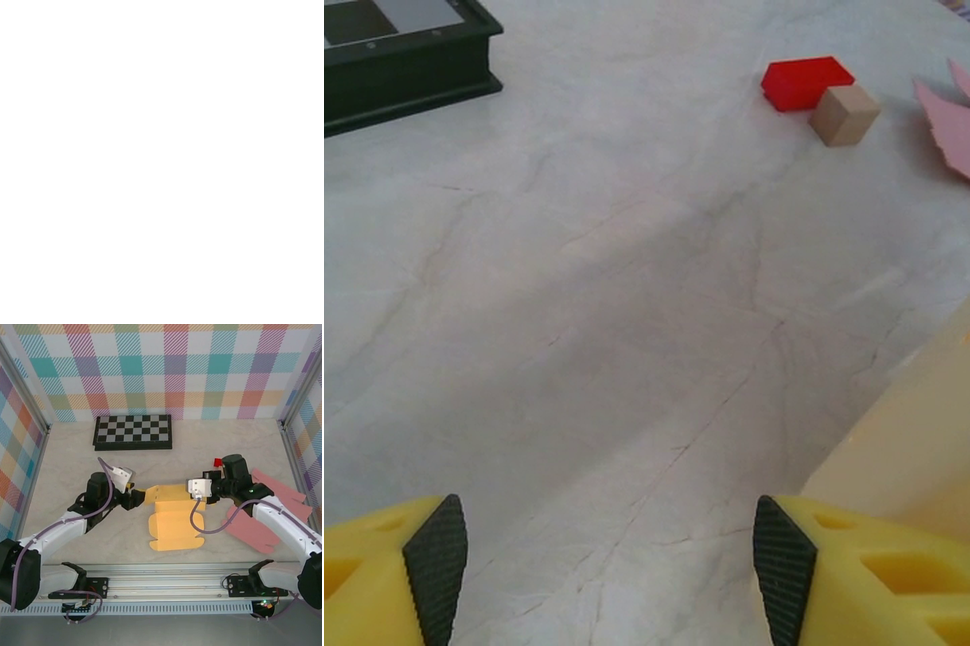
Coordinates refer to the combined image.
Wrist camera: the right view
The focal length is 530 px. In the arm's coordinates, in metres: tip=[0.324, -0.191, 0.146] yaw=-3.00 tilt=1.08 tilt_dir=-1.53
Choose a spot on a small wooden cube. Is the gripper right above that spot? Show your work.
Small wooden cube: pixel (844, 113)
Where the gripper would land: (546, 616)
Error right in the picture: about 0.187 m
Error up in the picture: about 0.308 m
Picture right, in the arm's axes = (cos(yaw), sin(yaw)) = (cos(-3.00), sin(-3.00)) = (-0.990, -0.141)
Picture up, in the arm's axes = (-sin(yaw), cos(yaw)) = (0.141, -0.990)
Move = error right * picture right + error up * picture up = 0.187 * (-0.990, -0.141) + 0.308 * (0.141, -0.990) = (-0.142, -0.331) m
Goal = tip + move = (0.324, -0.191) + (-0.142, -0.331) = (0.182, -0.522) m
Length of the move = sqrt((-0.142)^2 + (-0.331)^2) = 0.360 m
Lined up (within 0.02 m)? 0.360 >= 0.02, so no
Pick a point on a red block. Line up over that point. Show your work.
Red block: pixel (808, 81)
Where the gripper would land: (546, 616)
Error right in the picture: about 0.171 m
Error up in the picture: about 0.347 m
Picture right, in the arm's axes = (cos(yaw), sin(yaw)) = (cos(-3.00), sin(-3.00)) = (-0.990, -0.141)
Picture up, in the arm's axes = (-sin(yaw), cos(yaw)) = (0.141, -0.990)
Move = error right * picture right + error up * picture up = 0.171 * (-0.990, -0.141) + 0.347 * (0.141, -0.990) = (-0.120, -0.368) m
Goal = tip + move = (0.324, -0.191) + (-0.120, -0.368) = (0.204, -0.559) m
Length of the move = sqrt((-0.120)^2 + (-0.368)^2) = 0.387 m
Lined up before moving (within 0.02 m)? 0.387 >= 0.02, so no
